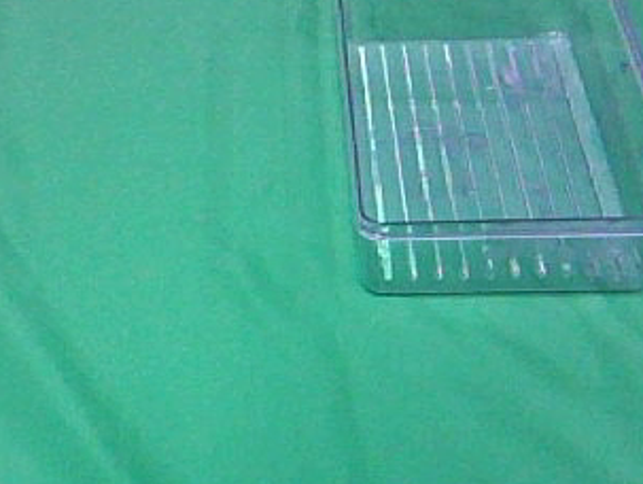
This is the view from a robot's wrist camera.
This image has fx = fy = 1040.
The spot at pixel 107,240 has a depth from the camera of 0.471 metres.
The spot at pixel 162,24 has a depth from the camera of 0.580 metres.
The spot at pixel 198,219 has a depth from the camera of 0.482 metres.
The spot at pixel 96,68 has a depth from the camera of 0.552 metres.
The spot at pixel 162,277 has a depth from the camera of 0.458 metres.
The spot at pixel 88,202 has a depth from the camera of 0.486 metres.
